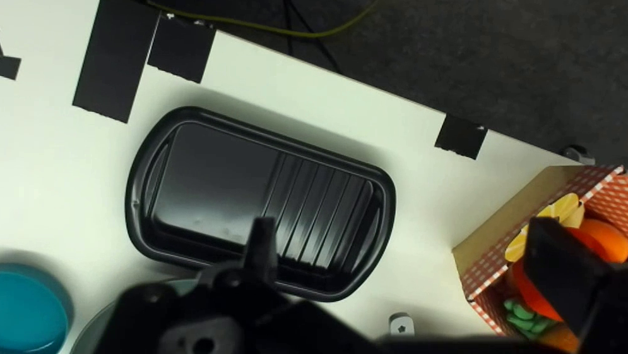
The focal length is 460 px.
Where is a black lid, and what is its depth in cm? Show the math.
Location: (221, 172)
Edge pixels: (131, 168), (382, 252)
Size in pixels = sqrt((382 - 131)^2 + (252 - 168)^2) = 265 px
Physical size: about 25.7 cm
Distance from the camera = focal length * physical size / size in pixels = 460 * 25.7 / 265 = 44.6 cm
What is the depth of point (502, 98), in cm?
122.1
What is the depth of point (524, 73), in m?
1.208
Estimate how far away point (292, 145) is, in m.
0.430
